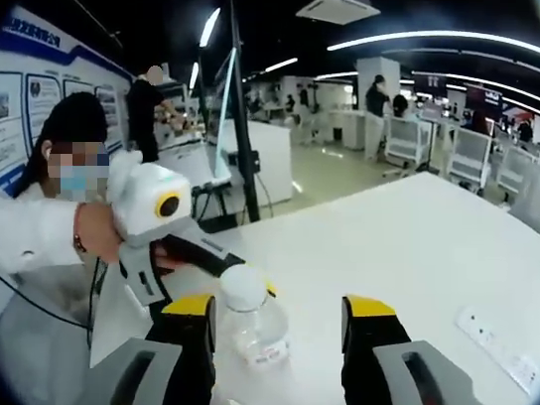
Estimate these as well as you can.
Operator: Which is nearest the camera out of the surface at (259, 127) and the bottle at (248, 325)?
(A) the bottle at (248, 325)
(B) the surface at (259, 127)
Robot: (A)
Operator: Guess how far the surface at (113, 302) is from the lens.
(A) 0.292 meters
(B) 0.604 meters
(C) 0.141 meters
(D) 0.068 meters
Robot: (A)
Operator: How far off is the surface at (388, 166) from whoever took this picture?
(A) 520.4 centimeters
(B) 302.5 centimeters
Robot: (B)
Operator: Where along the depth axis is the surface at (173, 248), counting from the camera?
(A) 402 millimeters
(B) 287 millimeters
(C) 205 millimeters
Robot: (C)
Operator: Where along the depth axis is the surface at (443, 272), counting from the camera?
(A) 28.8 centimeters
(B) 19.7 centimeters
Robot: (A)
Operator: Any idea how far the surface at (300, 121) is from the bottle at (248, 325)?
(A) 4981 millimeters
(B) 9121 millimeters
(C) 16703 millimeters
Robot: (A)
